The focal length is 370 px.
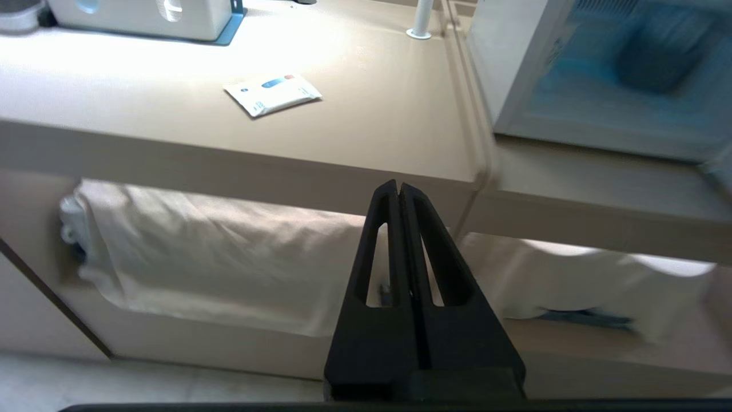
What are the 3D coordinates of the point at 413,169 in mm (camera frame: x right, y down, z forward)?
(67, -56, 513)

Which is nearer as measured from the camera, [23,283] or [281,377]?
[23,283]

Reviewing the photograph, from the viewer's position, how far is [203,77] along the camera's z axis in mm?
613

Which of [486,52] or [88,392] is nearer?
[486,52]

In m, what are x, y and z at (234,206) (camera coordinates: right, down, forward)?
(-0.291, -0.009, 0.830)

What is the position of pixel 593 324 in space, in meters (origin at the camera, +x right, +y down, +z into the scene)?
(0.582, 0.290, 0.940)

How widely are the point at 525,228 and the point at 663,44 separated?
0.381m

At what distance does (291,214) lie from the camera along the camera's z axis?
2.698 feet

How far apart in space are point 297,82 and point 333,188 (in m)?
0.212

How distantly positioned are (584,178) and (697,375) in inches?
30.47

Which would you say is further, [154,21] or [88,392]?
[88,392]

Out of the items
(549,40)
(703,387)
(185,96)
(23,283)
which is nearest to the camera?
(549,40)

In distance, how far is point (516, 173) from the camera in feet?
1.759

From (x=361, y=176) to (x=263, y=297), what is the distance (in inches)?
19.78

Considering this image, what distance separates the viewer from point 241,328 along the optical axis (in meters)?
0.880

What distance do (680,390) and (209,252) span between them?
1.237 meters

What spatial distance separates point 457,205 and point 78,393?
1231mm

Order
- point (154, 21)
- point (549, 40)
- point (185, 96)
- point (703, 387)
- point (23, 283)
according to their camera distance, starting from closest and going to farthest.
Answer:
point (549, 40) → point (185, 96) → point (154, 21) → point (23, 283) → point (703, 387)

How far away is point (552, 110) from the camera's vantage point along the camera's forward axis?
56.4cm

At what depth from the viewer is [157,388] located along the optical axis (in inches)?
43.47

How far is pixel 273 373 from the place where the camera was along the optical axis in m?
1.141

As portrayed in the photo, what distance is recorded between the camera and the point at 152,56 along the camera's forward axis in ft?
2.104

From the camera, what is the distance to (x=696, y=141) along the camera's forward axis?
56.4cm
